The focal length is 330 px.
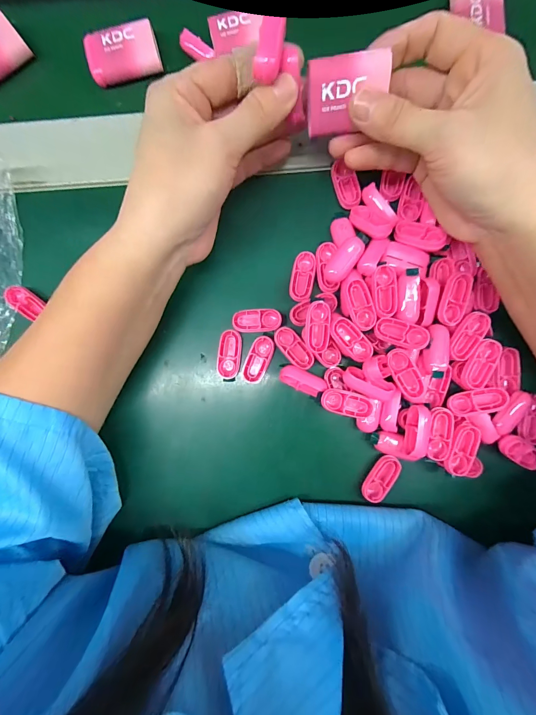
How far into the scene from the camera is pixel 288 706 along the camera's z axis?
13.5 cm

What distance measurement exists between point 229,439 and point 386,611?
13.8cm

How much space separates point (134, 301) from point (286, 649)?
0.616 feet

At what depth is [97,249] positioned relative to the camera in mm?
168

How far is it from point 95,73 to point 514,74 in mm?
263

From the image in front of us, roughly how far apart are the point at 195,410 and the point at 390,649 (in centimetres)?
17.6

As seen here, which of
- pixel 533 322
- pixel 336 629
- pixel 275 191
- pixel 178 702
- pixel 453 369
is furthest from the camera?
pixel 275 191

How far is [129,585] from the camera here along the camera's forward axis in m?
0.175

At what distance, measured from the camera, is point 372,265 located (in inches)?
8.40

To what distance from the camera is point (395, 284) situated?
21.4cm

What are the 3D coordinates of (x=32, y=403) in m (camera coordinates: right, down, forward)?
(-0.124, 0.024, 0.172)

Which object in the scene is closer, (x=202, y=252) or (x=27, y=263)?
(x=202, y=252)

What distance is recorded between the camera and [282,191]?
0.822ft

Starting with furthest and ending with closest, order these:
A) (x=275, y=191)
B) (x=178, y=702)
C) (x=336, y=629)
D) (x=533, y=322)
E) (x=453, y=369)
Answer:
(x=275, y=191), (x=453, y=369), (x=533, y=322), (x=336, y=629), (x=178, y=702)

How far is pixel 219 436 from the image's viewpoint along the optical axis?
239 mm

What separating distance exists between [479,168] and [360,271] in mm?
82

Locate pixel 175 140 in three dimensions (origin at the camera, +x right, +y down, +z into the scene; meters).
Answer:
(-0.045, -0.106, 0.159)

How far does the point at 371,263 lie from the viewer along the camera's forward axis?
213 millimetres

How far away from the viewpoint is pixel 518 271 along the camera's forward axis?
0.597ft

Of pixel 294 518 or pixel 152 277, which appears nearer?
pixel 152 277

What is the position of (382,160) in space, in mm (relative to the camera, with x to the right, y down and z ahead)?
(68, -118, 195)
